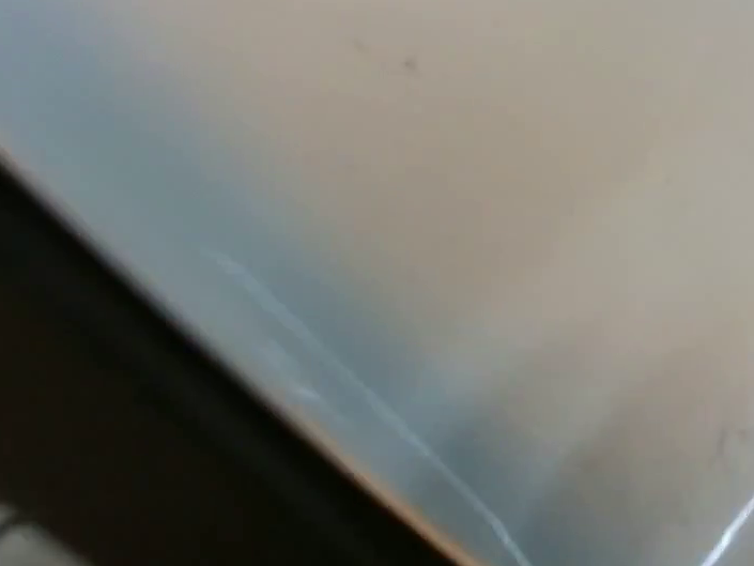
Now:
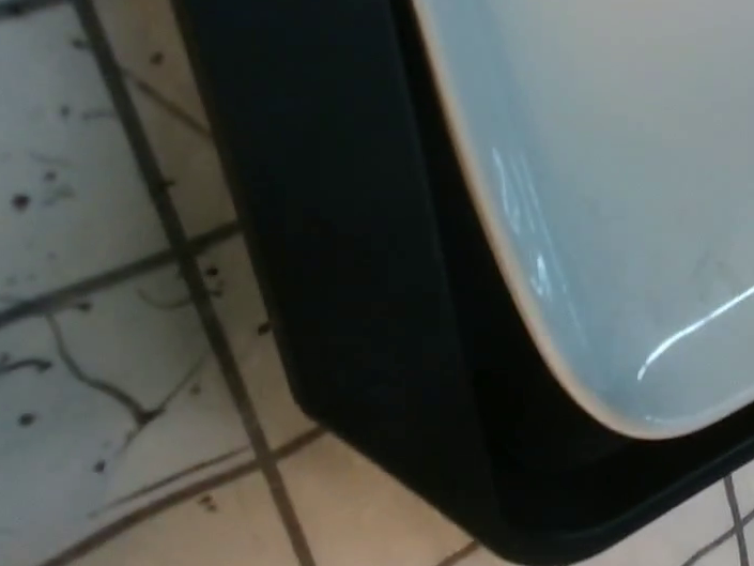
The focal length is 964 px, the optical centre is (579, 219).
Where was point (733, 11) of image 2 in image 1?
[690, 202]
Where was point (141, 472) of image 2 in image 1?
out of view
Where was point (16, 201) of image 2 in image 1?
out of view
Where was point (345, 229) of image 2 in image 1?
out of view
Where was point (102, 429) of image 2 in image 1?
out of view
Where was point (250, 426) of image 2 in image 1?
out of view
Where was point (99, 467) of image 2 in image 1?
out of view
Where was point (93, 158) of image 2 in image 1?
out of view
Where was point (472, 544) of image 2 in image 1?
out of view
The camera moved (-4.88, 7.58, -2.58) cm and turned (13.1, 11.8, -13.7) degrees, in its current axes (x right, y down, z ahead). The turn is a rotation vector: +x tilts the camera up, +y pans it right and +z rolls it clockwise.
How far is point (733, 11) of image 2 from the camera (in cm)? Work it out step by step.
Match in image 1: (690, 202)
Lens distortion: small
With the camera's turn undone = (690, 202) rotated by (-13.1, -11.8, 13.7) degrees = (466, 427)
Disparity in y = 427 − 11 = 416 px
Pixels from centre = 427 − 219 = 208 px
Depth = (focal length × move down − pixels from centre × move ahead) ÷ disparity = (964 × 7.58 − 208 × (-2.58)) ÷ 416 = (7307.12 − (-536.64)) ÷ 416 = 7843.76 ÷ 416 = 18.9 cm
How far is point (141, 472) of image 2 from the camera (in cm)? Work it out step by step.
Match in image 1: out of view, so can't triangulate
Depth by eye ≈ 15.4 cm
